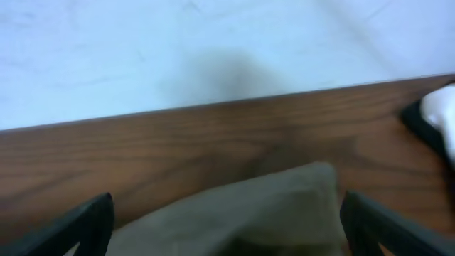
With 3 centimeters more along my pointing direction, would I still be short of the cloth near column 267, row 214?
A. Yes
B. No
A
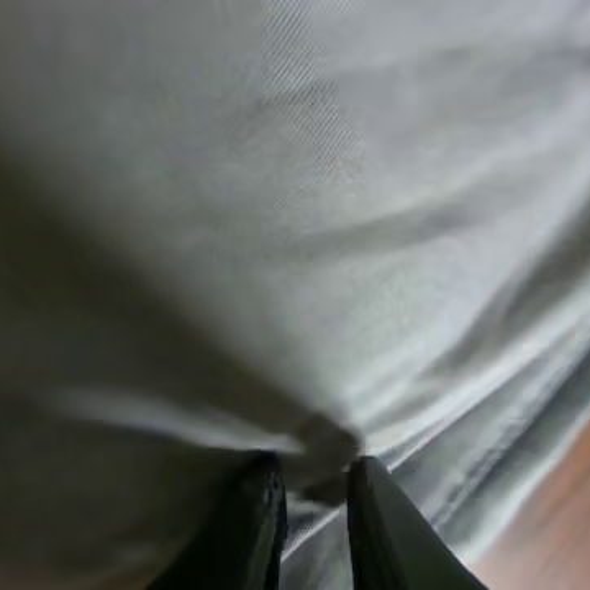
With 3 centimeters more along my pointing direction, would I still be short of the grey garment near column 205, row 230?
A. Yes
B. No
B
